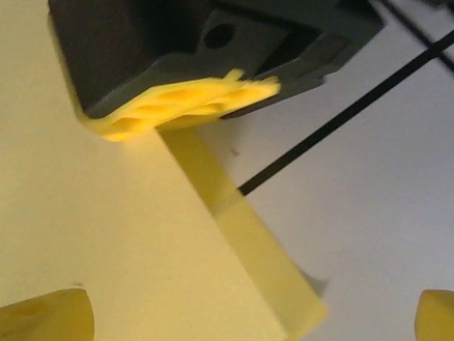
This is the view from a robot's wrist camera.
Q1. Left/right offset of the yellow paper at (x=56, y=207) with respect to the end effector? Tell me briefly.
A1. Estimate: 7.4 cm to the left.

Q2. Would the gripper still be short of the yellow paper at (x=56, y=207) after advancing 10 cm in the direction it points? (yes/no)
A2. no

